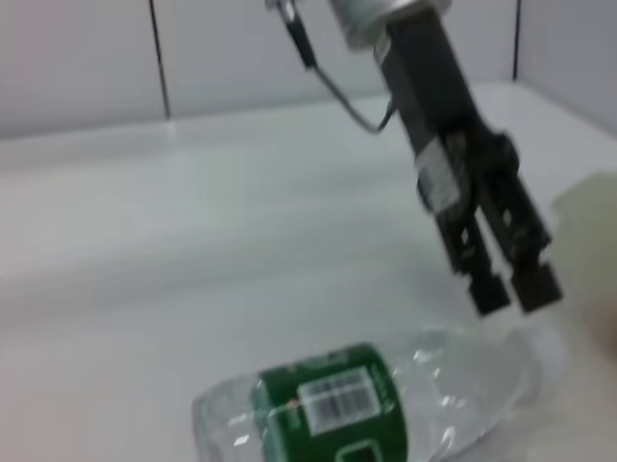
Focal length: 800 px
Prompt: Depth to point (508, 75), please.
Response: 946 mm

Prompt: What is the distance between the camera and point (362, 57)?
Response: 897 mm

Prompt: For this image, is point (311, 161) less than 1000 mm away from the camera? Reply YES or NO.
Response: YES

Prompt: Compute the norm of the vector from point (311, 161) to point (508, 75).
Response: 333 mm

